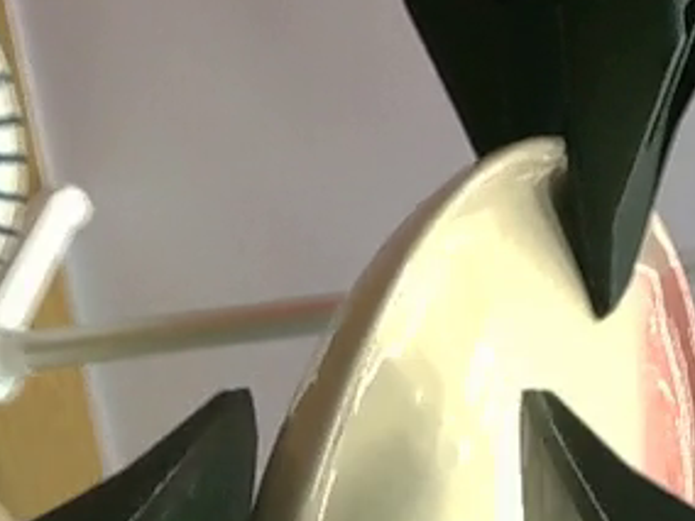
(1) Determine whether the point at x=275, y=492 is positioned at a distance of less than 18 centimeters from the camera.
Solution: Yes
(2) Compute the depth difference, the point at x=686, y=189 minus the point at x=551, y=399.
Solution: 56.5 centimeters
(3) i need the depth for the point at x=62, y=47
Solution: 73.8 centimeters
(4) Tell me the distance from the camera to the point at x=635, y=368.
Solution: 23.0 centimeters
(5) For this image, determine the depth of the point at x=515, y=338.
Solution: 17.8 centimeters
(6) Distance of the point at x=360, y=240 from camera < 100 centimeters?
Solution: Yes
